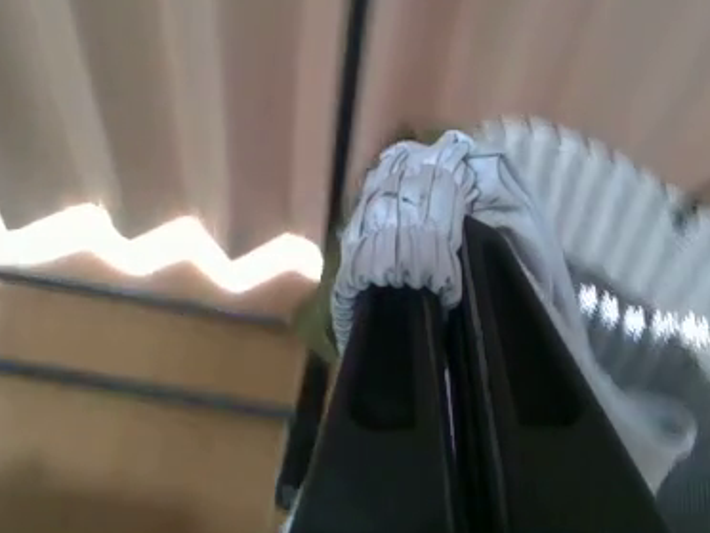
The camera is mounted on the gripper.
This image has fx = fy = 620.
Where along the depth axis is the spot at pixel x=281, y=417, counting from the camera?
approximately 853 millimeters
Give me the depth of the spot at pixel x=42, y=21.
approximately 782 millimeters
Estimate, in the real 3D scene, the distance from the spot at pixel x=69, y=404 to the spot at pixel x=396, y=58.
approximately 627 millimeters
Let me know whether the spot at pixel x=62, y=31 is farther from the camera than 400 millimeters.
yes
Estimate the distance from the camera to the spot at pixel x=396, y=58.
approximately 813 millimeters
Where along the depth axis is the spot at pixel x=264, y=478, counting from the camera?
approximately 802 millimeters
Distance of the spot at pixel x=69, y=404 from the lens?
approximately 839 millimeters
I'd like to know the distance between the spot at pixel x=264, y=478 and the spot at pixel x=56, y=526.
approximately 245 millimeters
